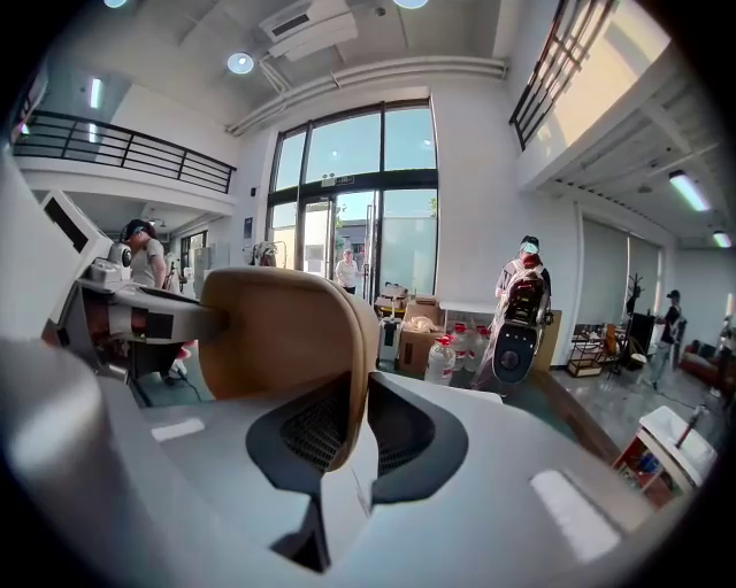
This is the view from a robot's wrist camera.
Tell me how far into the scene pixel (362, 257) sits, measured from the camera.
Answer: approximately 2.8 m
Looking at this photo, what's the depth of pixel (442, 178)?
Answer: approximately 2.0 m
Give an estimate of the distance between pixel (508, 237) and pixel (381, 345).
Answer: approximately 2.1 m
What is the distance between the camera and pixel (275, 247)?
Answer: approximately 2.8 m
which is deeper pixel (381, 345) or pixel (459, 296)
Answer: pixel (459, 296)
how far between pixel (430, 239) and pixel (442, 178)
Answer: approximately 0.9 m
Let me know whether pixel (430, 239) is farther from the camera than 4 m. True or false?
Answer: false
